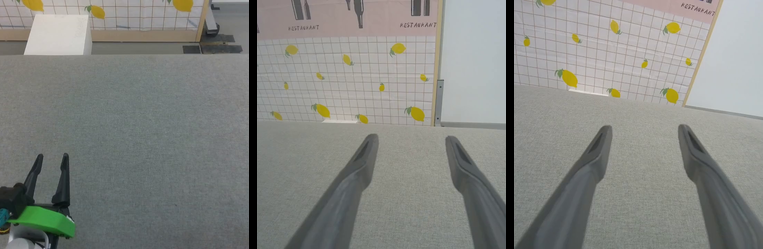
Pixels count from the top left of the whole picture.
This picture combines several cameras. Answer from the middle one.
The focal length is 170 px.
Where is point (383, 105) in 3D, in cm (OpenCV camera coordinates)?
(1.6, -10.9, 99.4)

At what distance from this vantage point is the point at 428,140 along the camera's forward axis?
0.392 metres

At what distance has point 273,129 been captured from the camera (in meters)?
0.524

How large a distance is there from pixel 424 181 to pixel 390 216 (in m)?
0.081

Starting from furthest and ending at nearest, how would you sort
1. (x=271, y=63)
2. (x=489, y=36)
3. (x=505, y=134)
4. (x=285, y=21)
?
(x=271, y=63) > (x=285, y=21) > (x=489, y=36) > (x=505, y=134)

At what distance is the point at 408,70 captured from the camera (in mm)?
876

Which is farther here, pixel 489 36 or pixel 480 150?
pixel 489 36

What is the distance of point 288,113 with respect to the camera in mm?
1186

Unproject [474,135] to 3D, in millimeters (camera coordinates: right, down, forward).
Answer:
(236, 28, 408)

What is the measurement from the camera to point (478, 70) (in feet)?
3.017

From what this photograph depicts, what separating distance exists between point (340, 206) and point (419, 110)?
0.923 metres

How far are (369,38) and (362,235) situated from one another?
0.859 metres

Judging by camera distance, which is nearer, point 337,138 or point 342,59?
point 337,138

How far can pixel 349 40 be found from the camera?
0.888m

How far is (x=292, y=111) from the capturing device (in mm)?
1169

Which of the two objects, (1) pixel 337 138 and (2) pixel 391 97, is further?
(2) pixel 391 97

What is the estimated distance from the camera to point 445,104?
1051 millimetres

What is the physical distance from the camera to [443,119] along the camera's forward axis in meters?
1.099

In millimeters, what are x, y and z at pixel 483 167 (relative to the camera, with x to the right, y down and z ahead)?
(190, 80, 294)

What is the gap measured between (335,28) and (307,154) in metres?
0.741

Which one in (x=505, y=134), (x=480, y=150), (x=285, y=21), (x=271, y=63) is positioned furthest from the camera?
(x=271, y=63)

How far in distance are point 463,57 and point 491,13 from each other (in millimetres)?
247

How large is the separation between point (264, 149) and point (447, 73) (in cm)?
93.2
